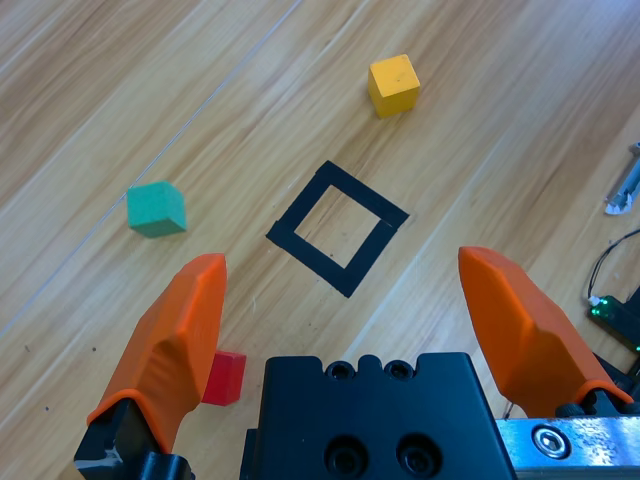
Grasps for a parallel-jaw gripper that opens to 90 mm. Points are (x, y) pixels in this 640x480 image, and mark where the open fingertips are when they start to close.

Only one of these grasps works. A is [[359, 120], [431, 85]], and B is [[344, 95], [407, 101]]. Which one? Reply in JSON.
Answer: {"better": "A", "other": "finger_hits_object"}

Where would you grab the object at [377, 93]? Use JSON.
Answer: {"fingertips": [[357, 102], [424, 86]]}

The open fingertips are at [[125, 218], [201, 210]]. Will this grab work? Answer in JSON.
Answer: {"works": true}

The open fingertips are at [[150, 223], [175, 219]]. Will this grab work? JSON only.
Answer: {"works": false, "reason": "too_narrow"}

